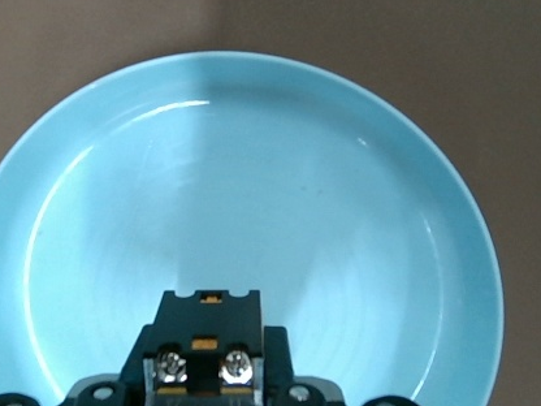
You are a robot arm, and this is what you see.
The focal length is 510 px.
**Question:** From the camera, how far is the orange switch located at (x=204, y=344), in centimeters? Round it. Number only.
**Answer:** 12

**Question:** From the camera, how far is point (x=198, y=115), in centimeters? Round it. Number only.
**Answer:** 17

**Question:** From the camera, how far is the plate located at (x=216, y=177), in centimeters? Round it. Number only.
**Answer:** 17

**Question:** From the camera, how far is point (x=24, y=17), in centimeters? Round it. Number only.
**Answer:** 17

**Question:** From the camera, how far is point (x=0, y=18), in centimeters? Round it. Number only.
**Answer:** 17

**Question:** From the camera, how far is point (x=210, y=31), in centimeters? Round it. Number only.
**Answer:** 17

